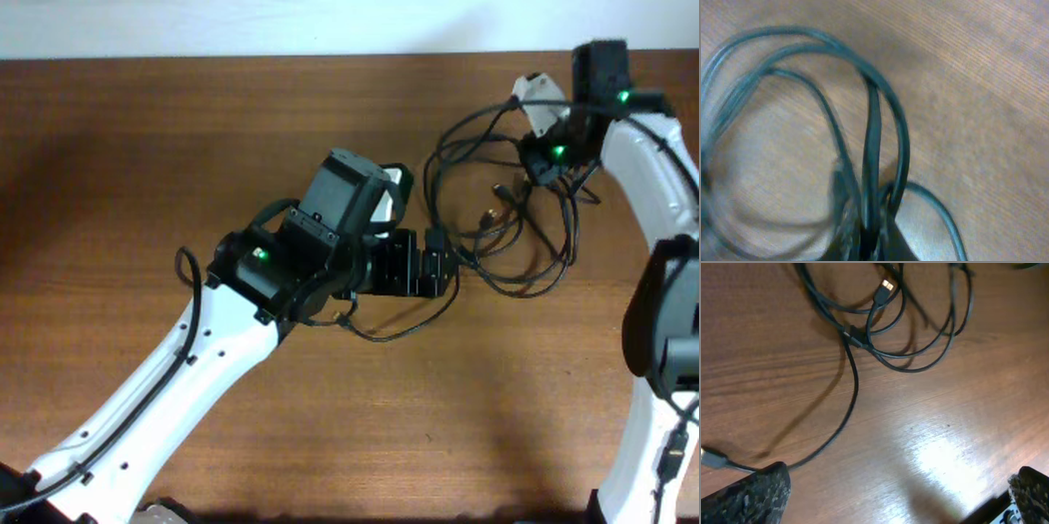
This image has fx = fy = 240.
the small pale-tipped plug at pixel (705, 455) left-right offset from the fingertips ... 203mm to the left.
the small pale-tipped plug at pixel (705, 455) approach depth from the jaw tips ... 112mm.
